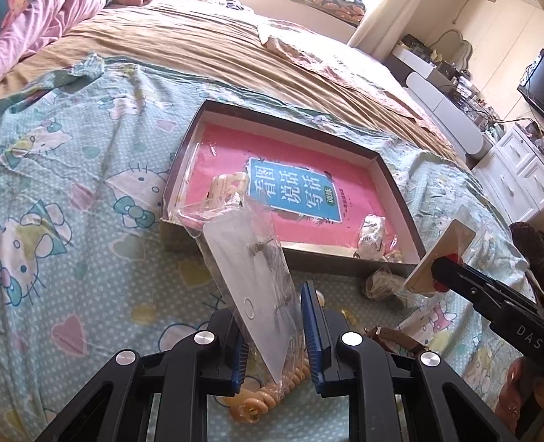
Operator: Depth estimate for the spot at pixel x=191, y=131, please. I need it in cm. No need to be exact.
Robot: 29 cm
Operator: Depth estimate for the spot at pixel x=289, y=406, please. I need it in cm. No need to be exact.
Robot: 17 cm
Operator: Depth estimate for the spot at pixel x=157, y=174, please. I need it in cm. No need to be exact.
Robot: 26 cm
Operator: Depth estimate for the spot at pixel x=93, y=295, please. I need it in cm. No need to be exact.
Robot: 16 cm
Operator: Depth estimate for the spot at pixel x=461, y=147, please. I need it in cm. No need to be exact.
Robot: 137 cm
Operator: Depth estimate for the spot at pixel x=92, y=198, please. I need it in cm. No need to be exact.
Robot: 22 cm
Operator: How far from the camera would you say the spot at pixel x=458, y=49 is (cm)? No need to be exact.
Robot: 174 cm
